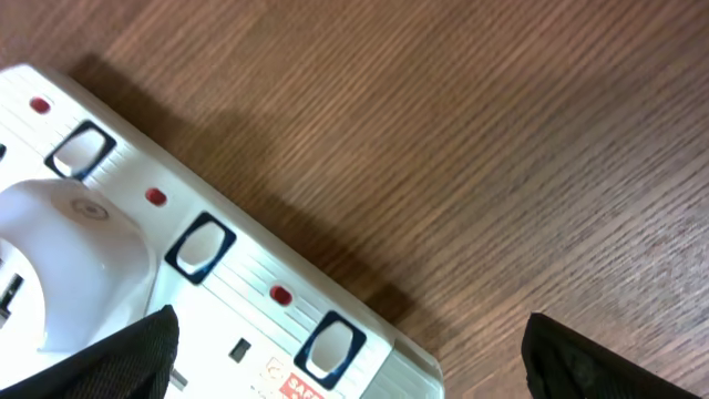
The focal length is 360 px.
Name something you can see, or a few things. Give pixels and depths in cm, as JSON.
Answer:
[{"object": "white plug", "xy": [67, 255], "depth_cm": 8.9}]

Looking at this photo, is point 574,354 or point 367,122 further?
point 367,122

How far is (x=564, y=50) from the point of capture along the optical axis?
4.77 inches

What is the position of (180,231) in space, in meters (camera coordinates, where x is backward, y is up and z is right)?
(-0.121, -0.011, -0.058)

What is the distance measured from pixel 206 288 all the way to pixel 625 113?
15.1cm

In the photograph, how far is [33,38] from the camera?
0.482 feet

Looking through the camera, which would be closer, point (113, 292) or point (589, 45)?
point (113, 292)

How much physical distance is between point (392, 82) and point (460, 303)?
0.08 metres

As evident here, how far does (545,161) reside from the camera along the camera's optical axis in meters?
0.12

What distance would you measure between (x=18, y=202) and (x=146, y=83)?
0.223 ft

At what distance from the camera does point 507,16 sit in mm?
123

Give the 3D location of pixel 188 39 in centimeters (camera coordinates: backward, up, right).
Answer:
(-13.8, 6.2, -6.3)

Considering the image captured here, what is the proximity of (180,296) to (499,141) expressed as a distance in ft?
0.40

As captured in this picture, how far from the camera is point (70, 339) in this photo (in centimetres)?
9.1

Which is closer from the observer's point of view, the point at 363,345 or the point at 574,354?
the point at 574,354

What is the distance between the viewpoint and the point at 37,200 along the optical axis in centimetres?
9.2

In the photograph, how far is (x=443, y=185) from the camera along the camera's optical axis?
0.422 feet

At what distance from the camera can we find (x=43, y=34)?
14.6cm
